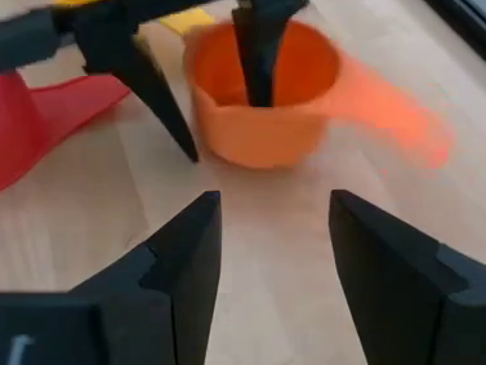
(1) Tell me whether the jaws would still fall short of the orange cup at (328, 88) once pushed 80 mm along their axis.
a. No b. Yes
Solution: b
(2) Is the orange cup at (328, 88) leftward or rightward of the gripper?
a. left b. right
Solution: b
